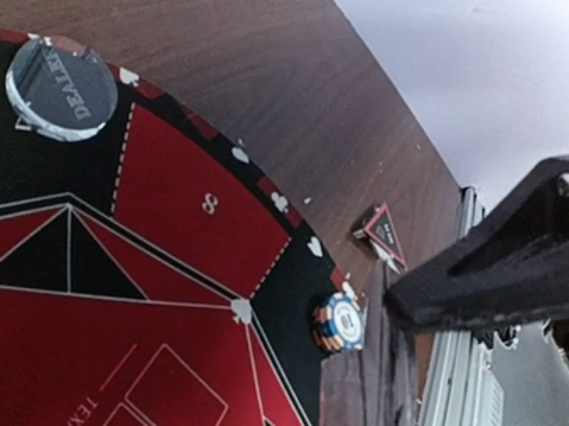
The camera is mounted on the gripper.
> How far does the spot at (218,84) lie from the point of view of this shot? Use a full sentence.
The estimated depth of the spot at (218,84) from the camera is 33.2cm.
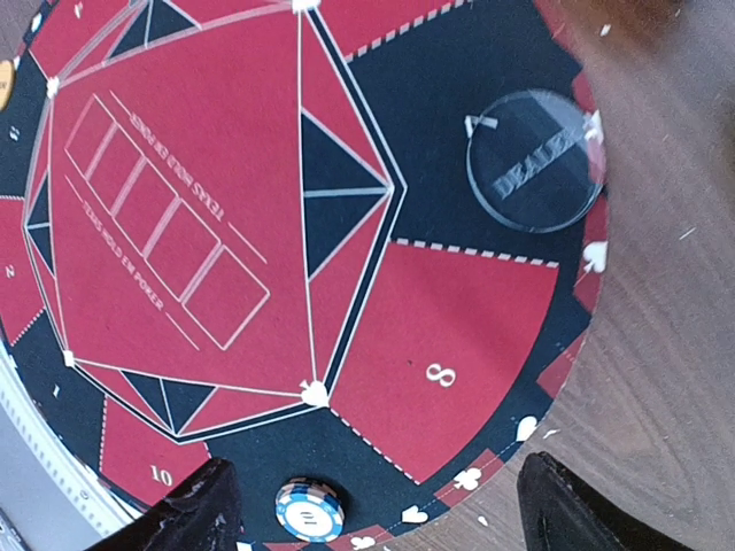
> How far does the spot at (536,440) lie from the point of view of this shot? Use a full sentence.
The estimated depth of the spot at (536,440) from the camera is 17.7cm.
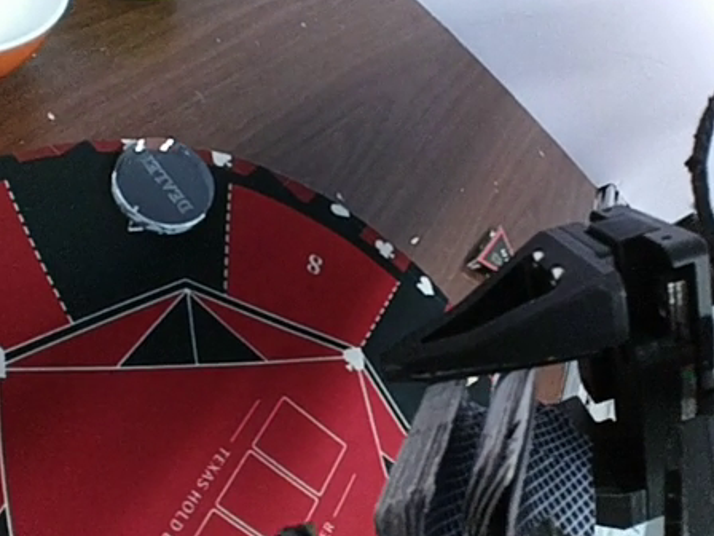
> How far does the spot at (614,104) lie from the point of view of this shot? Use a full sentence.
The estimated depth of the spot at (614,104) from the camera is 65.3cm.
